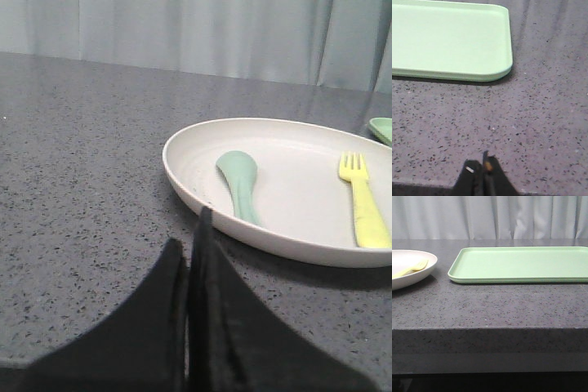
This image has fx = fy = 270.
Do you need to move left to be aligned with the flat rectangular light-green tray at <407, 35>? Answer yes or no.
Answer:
Yes
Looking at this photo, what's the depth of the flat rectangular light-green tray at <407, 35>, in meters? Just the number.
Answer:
0.377
